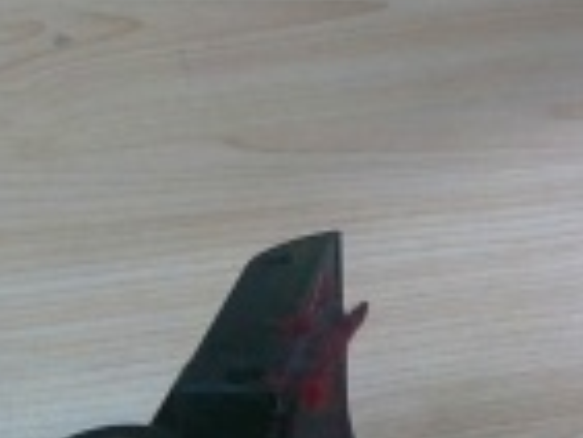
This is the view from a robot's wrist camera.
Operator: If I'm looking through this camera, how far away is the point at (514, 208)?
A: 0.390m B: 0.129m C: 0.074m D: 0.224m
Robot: D
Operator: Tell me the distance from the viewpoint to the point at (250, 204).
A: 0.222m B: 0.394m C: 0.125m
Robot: A
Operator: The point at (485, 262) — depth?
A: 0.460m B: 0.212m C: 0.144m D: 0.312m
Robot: B
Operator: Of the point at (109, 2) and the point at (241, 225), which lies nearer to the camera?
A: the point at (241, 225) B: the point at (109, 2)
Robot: A
